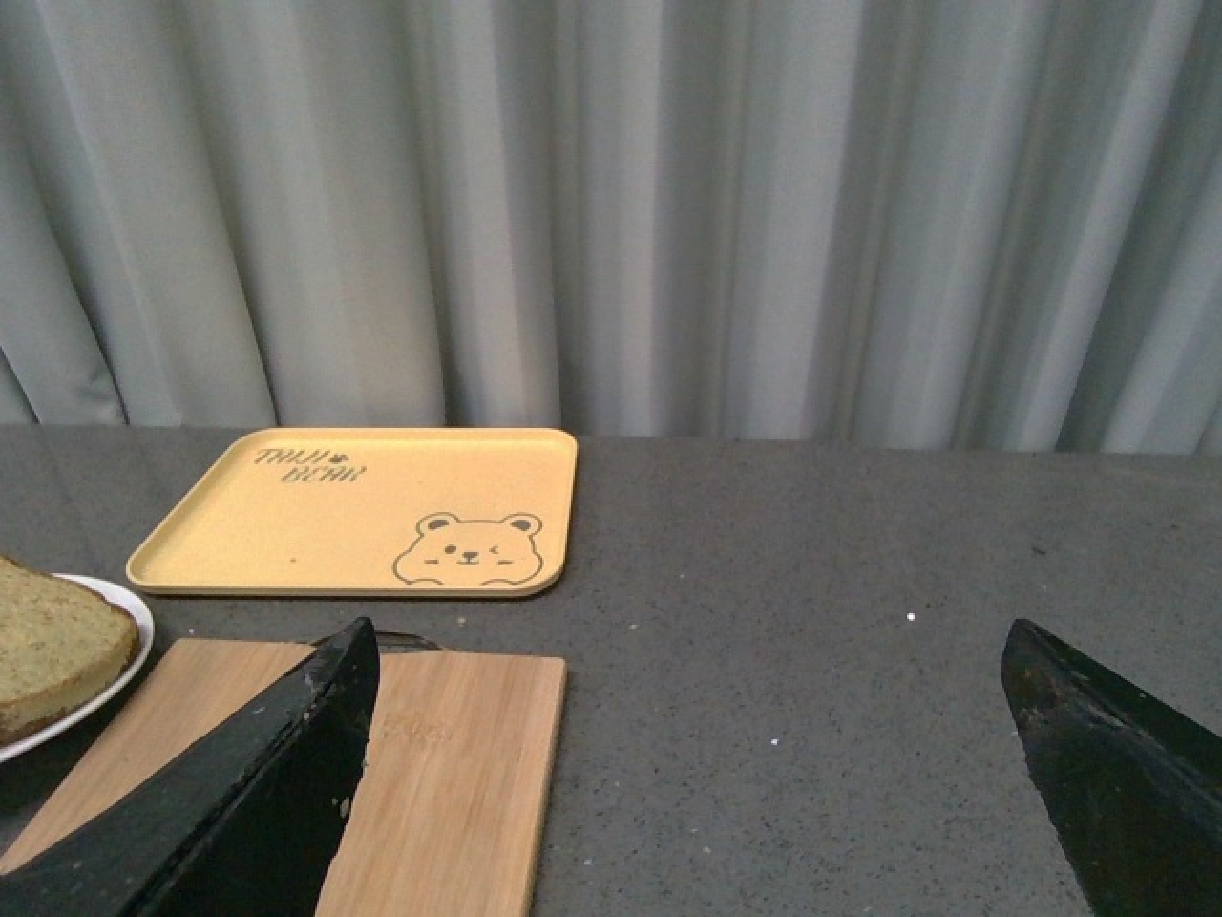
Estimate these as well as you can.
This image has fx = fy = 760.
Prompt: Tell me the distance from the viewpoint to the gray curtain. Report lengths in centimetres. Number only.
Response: 63.3

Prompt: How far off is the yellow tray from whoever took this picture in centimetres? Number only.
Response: 62.3

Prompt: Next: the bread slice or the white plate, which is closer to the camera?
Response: bread slice

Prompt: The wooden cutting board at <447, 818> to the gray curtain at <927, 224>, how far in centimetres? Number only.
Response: 57.3

